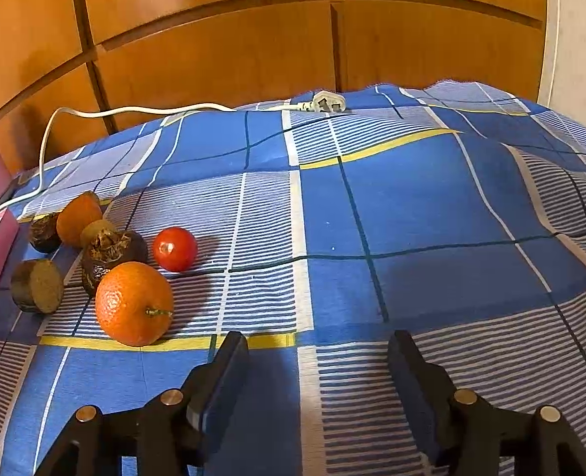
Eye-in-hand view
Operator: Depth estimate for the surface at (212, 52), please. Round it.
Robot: 38 centimeters
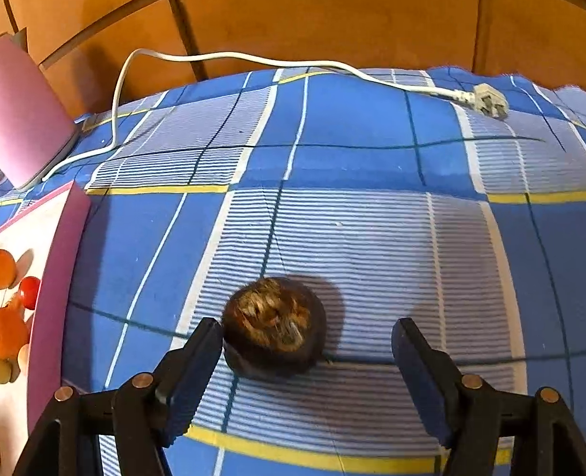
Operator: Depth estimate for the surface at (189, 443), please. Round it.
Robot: 11 centimeters
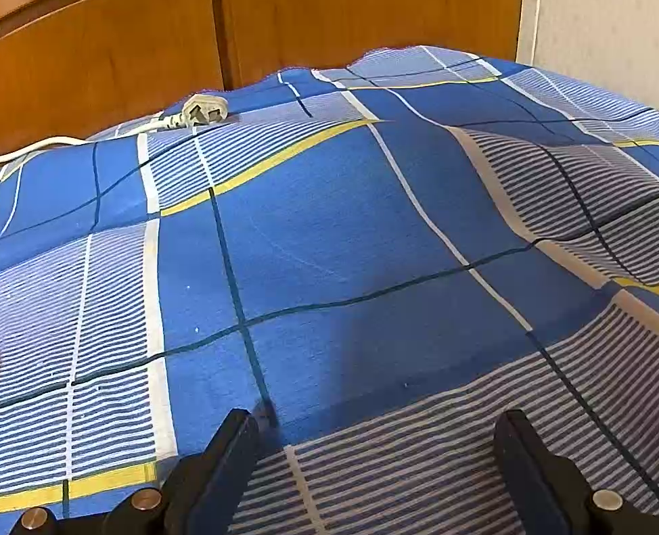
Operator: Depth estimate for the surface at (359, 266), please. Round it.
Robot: 18 centimeters
